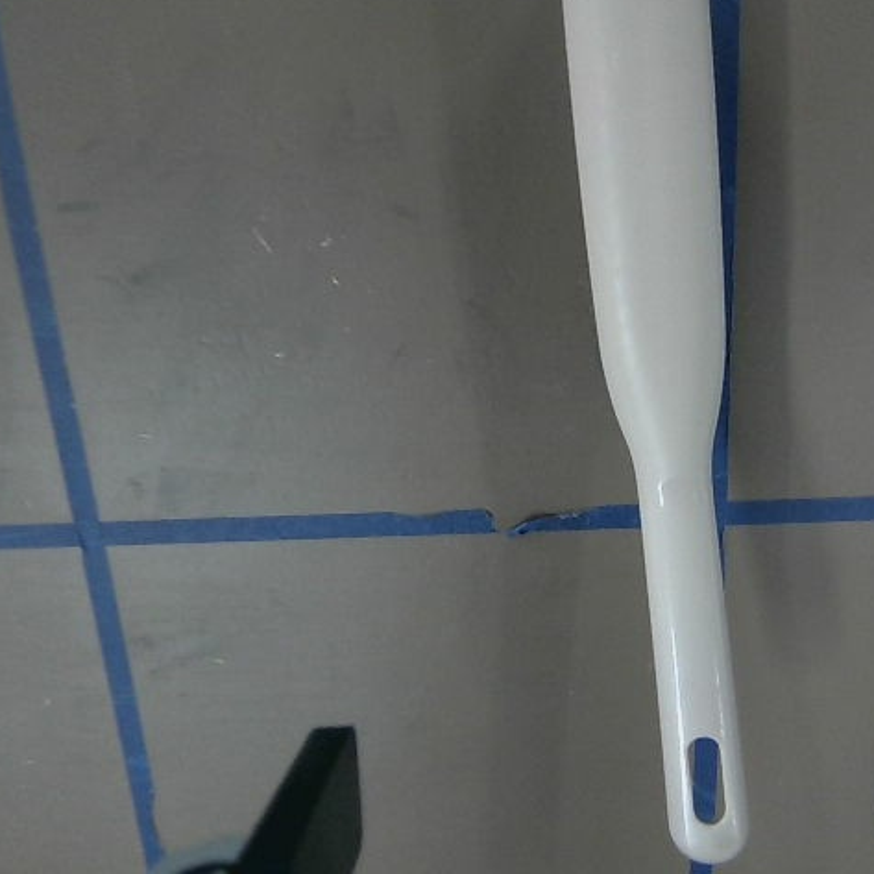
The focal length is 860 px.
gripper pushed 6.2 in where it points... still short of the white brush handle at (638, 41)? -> No
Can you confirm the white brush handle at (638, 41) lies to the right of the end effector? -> Yes
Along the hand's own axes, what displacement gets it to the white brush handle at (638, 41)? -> 0.4 in to the right; 6.1 in up; 3.4 in forward
